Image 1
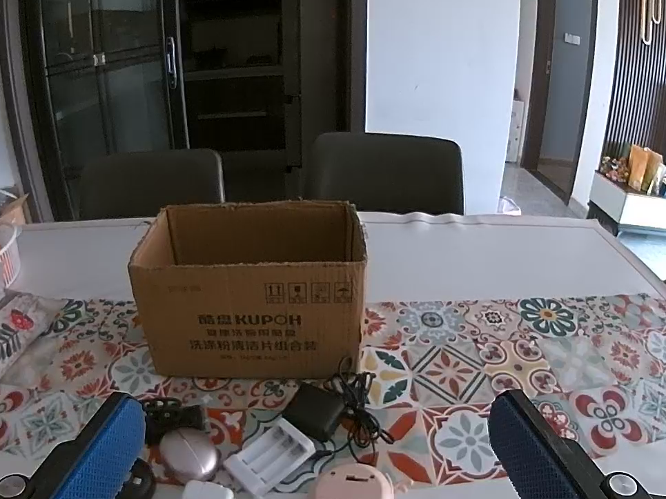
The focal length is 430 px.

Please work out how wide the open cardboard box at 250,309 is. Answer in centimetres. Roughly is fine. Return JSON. {"answer_cm": 23}
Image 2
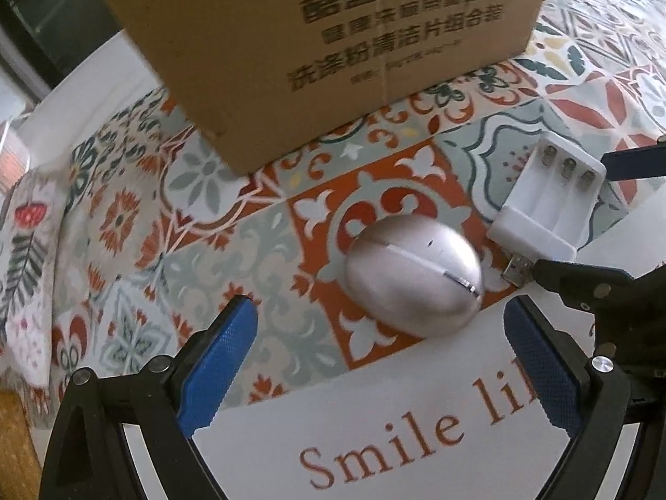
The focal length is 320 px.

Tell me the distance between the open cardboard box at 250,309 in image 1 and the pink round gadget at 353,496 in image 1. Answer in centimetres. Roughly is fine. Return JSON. {"answer_cm": 19}
